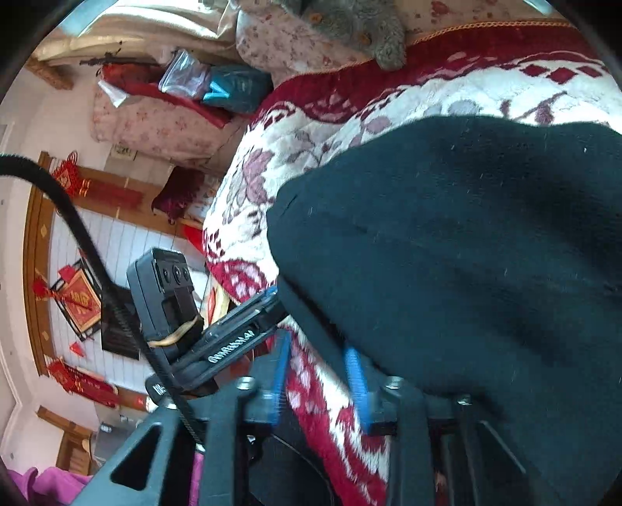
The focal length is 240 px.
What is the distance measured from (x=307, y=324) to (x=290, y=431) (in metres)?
0.133

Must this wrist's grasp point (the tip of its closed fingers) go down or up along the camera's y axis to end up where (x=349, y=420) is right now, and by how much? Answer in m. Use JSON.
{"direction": "down", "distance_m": 0.061}

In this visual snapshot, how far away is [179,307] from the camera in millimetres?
163

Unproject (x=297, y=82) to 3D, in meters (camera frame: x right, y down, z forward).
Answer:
(-0.033, -0.411, 0.389)

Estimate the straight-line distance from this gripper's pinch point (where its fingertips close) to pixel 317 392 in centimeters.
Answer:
7.2

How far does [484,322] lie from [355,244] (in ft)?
0.232

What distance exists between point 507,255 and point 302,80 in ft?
1.723

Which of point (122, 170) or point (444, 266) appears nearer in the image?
point (444, 266)

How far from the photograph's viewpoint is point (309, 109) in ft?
1.230

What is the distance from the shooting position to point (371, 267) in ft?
0.348

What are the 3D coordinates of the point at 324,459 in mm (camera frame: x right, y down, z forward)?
(9, 149, 152)

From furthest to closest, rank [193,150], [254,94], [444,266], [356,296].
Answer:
[193,150], [254,94], [356,296], [444,266]

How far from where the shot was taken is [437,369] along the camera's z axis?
7.3cm

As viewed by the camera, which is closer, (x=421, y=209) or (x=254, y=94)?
(x=421, y=209)

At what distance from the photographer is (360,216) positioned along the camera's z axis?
117 millimetres

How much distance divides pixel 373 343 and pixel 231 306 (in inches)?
24.68

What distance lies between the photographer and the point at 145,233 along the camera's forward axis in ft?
5.182

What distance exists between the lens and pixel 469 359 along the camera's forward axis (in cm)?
6.6

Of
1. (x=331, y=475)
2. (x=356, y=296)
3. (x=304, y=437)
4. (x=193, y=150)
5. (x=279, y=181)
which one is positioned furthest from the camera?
(x=193, y=150)

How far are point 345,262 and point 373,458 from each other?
118mm

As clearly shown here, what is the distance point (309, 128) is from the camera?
0.379 meters

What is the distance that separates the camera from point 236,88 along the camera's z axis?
2.195ft

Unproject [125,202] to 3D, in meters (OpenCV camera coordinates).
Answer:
(-1.490, -0.572, 1.401)

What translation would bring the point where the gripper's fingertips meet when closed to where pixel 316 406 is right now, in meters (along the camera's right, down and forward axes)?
(0.001, 0.069, 0.042)

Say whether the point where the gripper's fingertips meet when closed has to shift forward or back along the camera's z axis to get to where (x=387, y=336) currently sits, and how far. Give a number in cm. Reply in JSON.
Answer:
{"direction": "back", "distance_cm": 3.6}

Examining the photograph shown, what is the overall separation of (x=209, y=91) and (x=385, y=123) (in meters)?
0.803

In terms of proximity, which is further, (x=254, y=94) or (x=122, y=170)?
(x=122, y=170)
